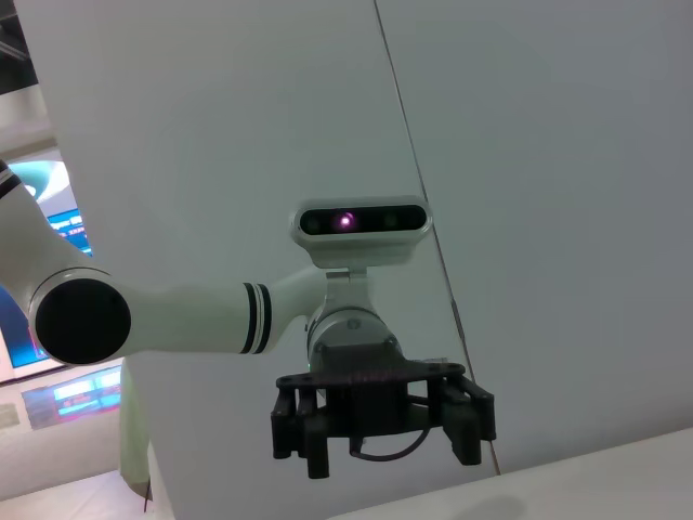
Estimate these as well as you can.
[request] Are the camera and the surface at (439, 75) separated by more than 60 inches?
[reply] no
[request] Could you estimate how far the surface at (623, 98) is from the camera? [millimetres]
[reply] 742 millimetres
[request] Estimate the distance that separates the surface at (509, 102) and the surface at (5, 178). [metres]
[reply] 0.535 metres
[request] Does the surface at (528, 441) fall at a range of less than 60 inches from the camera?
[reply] yes
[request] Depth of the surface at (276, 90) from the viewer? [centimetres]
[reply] 75.7 centimetres
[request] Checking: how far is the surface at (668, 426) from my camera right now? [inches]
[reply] 30.1 inches
